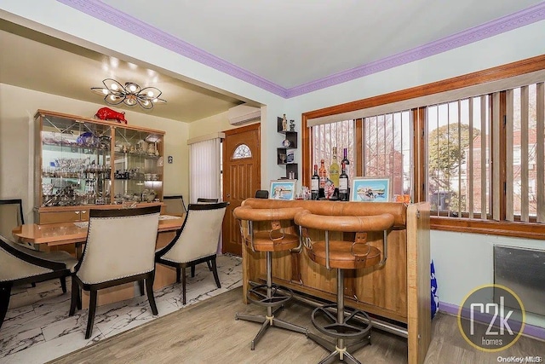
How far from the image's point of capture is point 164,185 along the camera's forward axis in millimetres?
5160

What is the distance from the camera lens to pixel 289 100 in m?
3.81

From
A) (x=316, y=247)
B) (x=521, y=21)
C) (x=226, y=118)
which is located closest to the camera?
(x=316, y=247)

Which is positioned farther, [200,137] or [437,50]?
[200,137]

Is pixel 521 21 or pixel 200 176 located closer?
pixel 521 21

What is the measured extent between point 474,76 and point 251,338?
9.89 ft

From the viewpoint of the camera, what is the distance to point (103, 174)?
4.07 metres

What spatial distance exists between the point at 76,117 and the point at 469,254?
5.17m

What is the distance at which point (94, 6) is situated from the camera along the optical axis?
2.00 metres

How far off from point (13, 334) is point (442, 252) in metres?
3.84

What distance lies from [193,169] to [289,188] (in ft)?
10.8

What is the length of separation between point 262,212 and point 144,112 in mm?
4024

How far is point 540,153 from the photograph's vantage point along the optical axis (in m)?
2.04

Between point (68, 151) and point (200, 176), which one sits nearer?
point (68, 151)

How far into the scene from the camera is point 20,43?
8.15 feet

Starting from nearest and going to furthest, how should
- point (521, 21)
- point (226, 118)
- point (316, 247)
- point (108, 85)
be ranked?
point (316, 247) → point (521, 21) → point (108, 85) → point (226, 118)

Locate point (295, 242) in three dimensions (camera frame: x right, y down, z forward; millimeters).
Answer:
(188, 484, 2031)

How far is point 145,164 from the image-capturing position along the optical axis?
15.1ft

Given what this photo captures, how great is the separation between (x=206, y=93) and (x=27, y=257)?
9.10ft

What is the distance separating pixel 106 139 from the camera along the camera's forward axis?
4086 mm

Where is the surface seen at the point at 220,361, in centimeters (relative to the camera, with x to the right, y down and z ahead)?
(-36, 124, 175)

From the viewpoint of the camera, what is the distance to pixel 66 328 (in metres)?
2.14

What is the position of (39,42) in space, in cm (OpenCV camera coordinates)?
(-225, -135, 246)
